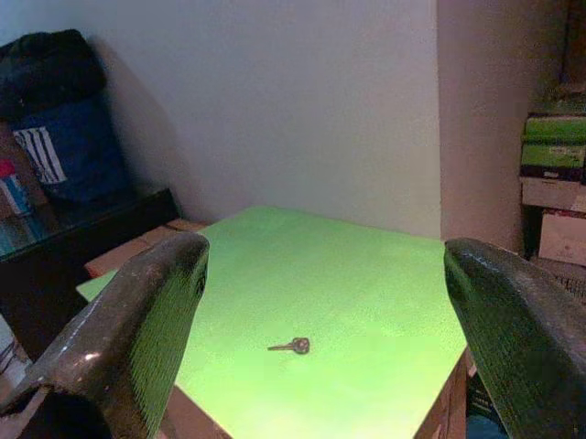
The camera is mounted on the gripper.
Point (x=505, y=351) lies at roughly 0.075 m from the camera.
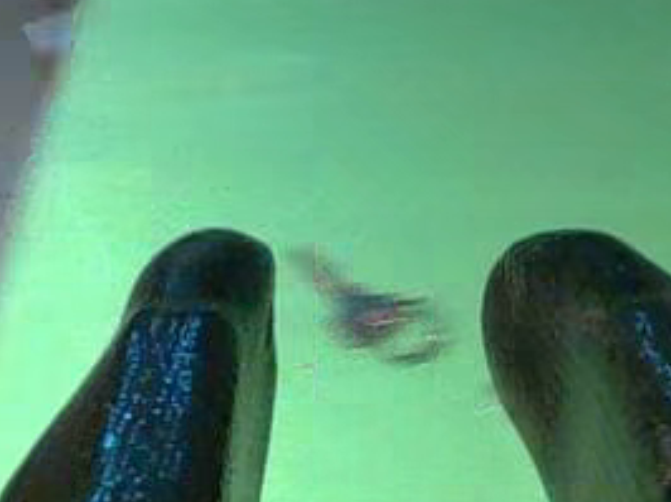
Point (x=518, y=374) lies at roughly 0.099 m from the camera.
